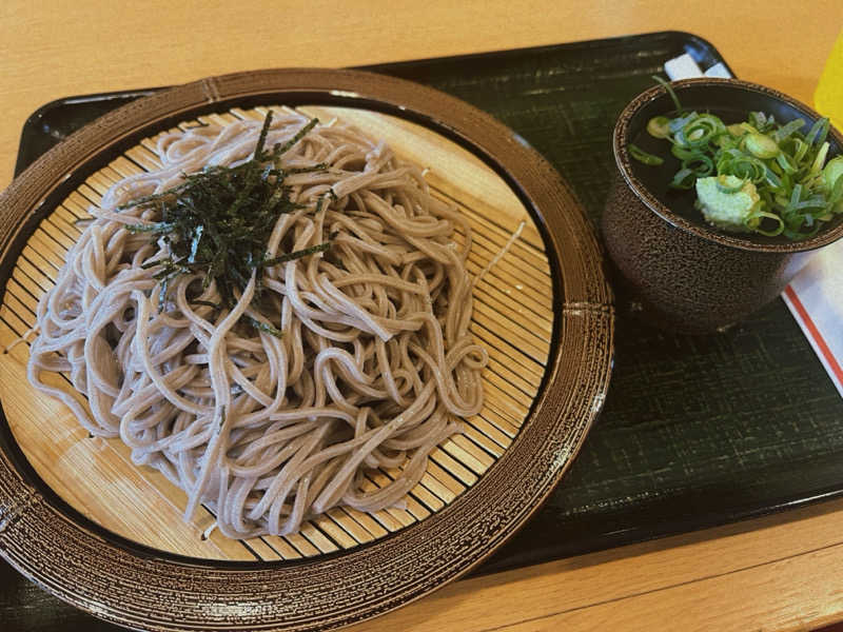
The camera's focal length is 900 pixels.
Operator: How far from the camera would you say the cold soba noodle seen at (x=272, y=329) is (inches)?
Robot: 13 inches
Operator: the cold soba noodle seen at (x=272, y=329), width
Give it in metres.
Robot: 0.17 metres
